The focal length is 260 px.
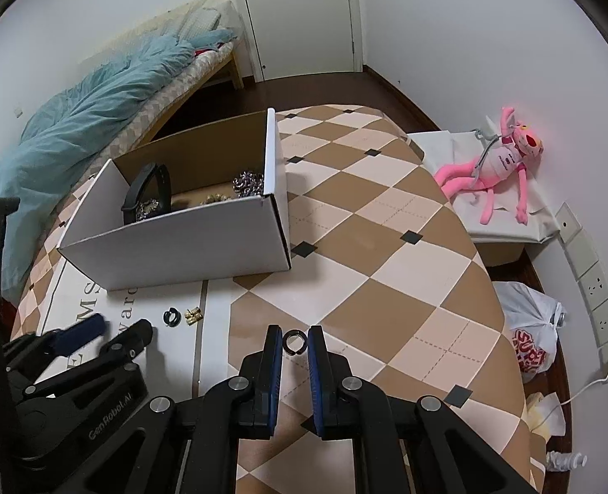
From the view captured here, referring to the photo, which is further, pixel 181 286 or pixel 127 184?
pixel 127 184

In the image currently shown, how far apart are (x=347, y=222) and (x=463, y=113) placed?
95.7 centimetres

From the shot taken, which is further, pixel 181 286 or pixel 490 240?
pixel 490 240

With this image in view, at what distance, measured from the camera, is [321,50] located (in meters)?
1.683

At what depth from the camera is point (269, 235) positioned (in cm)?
14.8

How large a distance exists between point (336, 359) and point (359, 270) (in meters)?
0.093

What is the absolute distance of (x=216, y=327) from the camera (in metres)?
0.159

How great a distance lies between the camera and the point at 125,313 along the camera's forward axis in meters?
0.170

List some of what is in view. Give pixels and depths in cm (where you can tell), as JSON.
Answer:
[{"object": "pink plush toy", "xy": [501, 163], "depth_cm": 50.3}, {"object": "box", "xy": [179, 243], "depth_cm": 14.6}, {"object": "small black ring", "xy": [295, 343]}, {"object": "plastic bag", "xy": [534, 330]}]

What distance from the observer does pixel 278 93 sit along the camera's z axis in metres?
1.605

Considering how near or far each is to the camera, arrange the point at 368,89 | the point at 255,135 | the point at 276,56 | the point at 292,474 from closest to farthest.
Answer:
1. the point at 292,474
2. the point at 255,135
3. the point at 368,89
4. the point at 276,56

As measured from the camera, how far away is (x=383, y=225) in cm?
19.7

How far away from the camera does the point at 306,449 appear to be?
0.354ft

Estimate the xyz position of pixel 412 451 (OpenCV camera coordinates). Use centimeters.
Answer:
(3.3, 5.8, 5.2)

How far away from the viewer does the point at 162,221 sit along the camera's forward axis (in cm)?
12.8

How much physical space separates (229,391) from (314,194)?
186mm

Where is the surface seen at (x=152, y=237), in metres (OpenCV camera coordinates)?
(-0.092, -0.008, 0.138)

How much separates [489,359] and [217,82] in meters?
2.445
